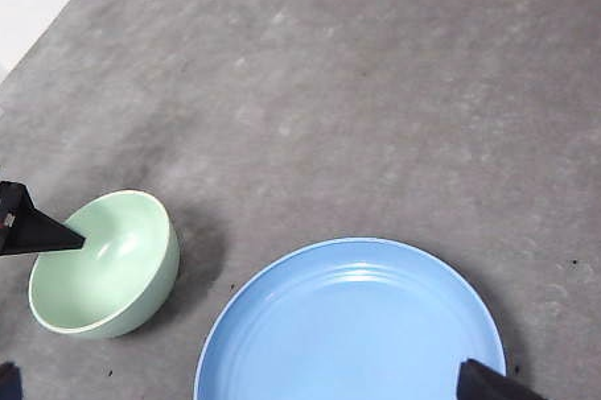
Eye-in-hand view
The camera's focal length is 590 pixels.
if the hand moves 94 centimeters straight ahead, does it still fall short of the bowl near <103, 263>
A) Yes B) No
B
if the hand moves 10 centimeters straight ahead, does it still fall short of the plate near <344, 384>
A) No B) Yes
B
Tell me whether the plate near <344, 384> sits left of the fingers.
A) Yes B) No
B
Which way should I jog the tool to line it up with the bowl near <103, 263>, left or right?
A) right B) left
B
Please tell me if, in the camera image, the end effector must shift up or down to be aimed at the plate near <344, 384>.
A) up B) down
B
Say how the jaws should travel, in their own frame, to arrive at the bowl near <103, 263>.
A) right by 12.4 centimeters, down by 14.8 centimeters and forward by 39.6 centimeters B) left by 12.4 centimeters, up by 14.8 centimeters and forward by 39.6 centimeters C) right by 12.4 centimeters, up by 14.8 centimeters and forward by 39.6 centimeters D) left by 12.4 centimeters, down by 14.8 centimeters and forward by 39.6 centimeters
D
